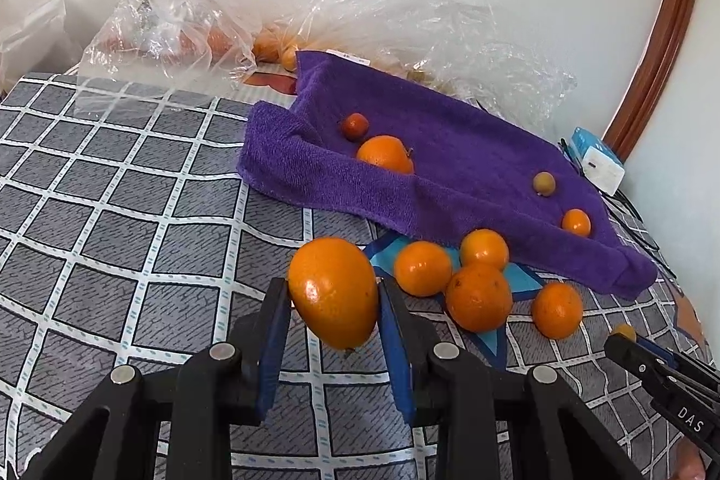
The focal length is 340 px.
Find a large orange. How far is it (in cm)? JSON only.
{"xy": [385, 150], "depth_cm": 21.1}
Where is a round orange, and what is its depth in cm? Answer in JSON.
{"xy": [478, 297], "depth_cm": 15.7}
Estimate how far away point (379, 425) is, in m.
0.117
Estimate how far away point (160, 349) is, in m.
0.116
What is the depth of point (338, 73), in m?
0.335
